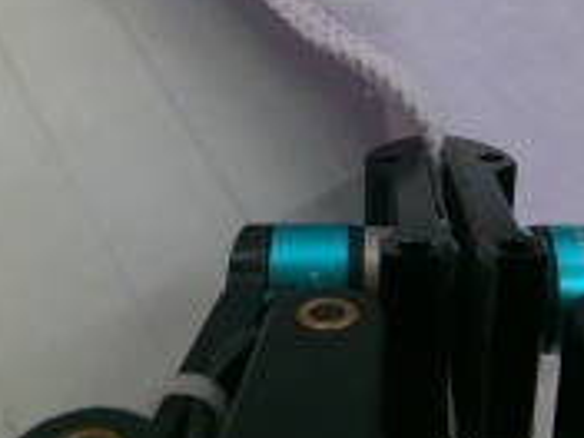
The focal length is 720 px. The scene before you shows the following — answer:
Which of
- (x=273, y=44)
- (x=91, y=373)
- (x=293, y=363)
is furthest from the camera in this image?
(x=273, y=44)

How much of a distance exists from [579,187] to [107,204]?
0.07 m

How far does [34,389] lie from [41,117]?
43 millimetres

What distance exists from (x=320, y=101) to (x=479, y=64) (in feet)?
0.11

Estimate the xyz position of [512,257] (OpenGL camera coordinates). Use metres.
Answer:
(0.022, -0.004, -0.072)

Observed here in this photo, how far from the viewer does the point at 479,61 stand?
13.0 cm

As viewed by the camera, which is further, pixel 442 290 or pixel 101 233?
pixel 101 233

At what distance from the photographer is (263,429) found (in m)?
0.06

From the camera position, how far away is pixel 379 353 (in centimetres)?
6.4

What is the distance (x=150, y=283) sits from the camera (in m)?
0.11

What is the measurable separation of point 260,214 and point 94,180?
26 millimetres

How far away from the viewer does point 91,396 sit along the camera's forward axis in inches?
3.87

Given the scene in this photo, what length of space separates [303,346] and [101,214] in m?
0.06

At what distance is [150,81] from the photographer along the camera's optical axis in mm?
123

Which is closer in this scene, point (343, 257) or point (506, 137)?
point (343, 257)

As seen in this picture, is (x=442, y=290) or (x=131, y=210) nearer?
(x=442, y=290)

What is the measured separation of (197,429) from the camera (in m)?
0.06

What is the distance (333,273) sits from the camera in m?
0.08

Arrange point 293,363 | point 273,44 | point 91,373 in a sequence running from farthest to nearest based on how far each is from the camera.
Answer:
point 273,44
point 91,373
point 293,363

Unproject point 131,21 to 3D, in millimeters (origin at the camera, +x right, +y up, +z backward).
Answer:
(-28, 35, -128)

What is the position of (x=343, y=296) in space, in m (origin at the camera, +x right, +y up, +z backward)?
(0.005, -0.008, -0.072)

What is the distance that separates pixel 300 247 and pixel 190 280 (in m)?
0.03

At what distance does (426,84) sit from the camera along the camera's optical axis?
11.6 cm
